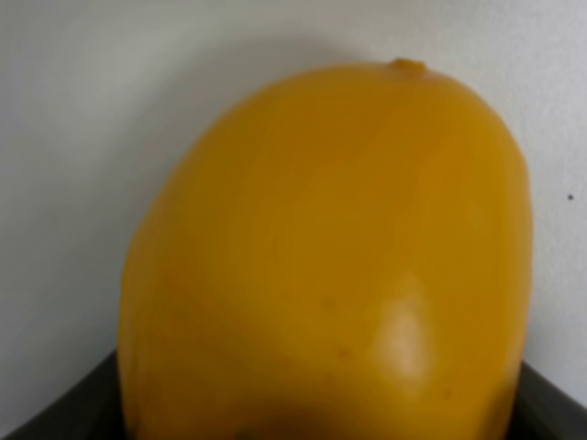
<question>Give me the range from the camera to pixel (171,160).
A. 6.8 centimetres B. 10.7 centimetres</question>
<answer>B.</answer>
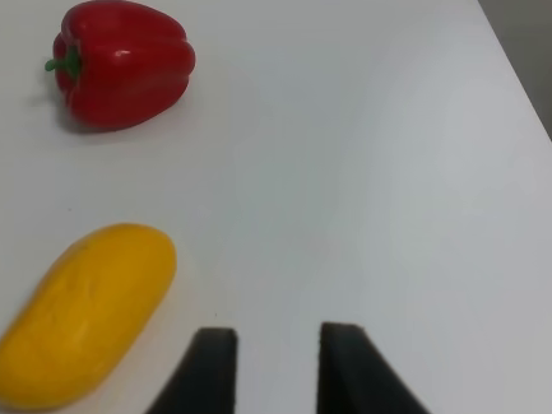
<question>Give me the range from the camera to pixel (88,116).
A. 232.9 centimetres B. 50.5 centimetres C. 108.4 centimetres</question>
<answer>B.</answer>
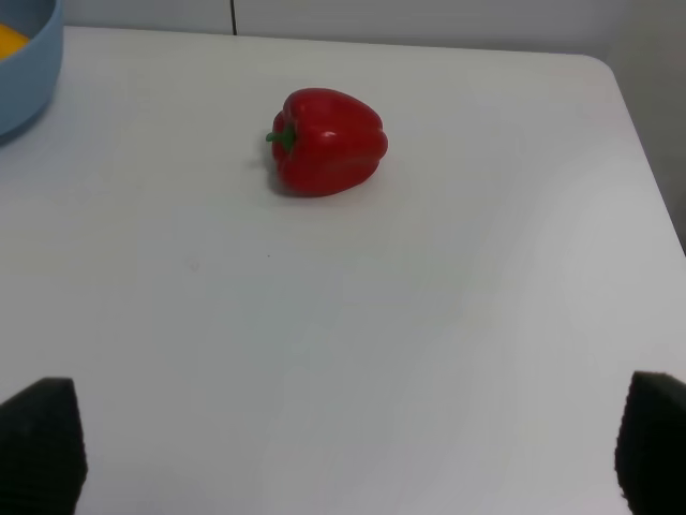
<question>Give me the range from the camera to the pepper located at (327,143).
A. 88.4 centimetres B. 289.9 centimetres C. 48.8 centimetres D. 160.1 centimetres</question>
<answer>C.</answer>
